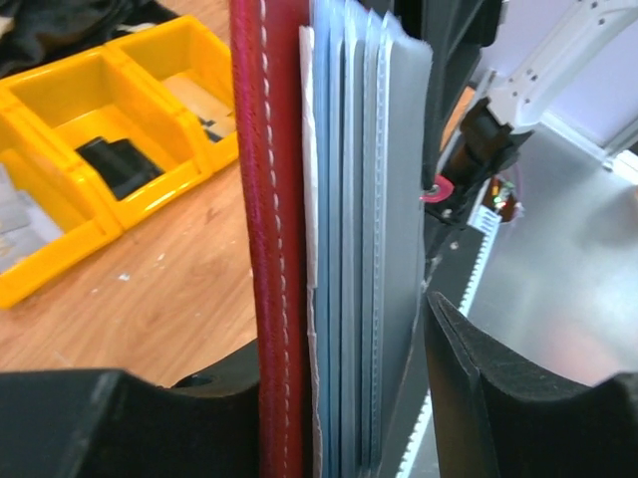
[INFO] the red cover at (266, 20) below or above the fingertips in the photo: Above.
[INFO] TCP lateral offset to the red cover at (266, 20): 1.4 cm left.
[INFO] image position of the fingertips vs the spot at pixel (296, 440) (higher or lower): Higher.
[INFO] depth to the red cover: 5.6 cm.
